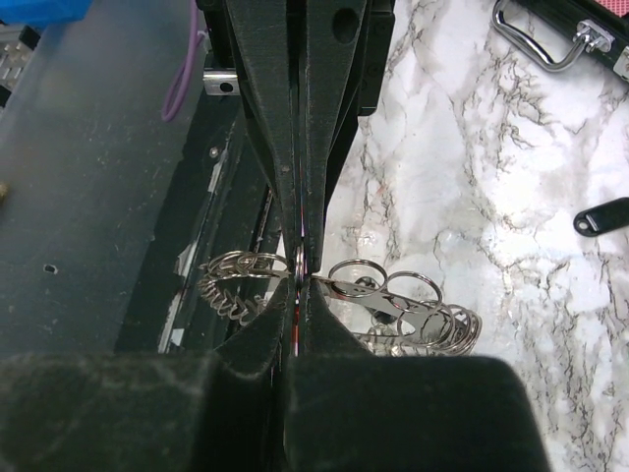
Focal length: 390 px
- nearest pick (the surface at [188, 292], the surface at [146, 54]): The surface at [188, 292].
- nearest pick (the surface at [397, 203], the surface at [233, 190]): The surface at [397, 203].
- nearest pick (the surface at [273, 104], the surface at [343, 445]): The surface at [343, 445].
- the surface at [197, 295] depth from viewpoint: 0.387 m.
- direct distance the surface at [397, 203]–the surface at [188, 292]: 0.225 m.
